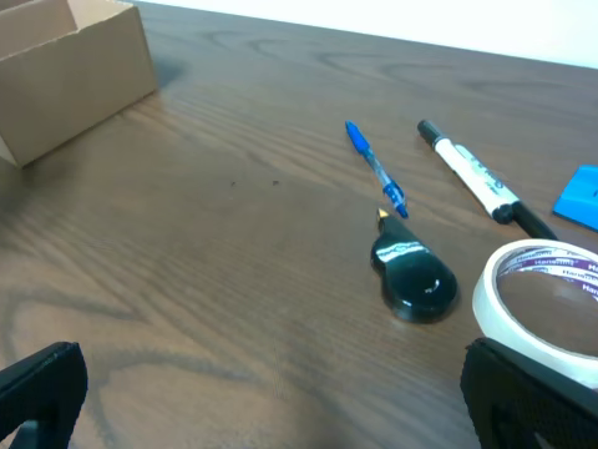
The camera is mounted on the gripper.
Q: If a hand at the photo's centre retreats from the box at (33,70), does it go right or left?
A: right
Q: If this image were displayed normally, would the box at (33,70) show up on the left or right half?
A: left
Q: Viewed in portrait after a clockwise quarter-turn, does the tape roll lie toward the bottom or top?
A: bottom
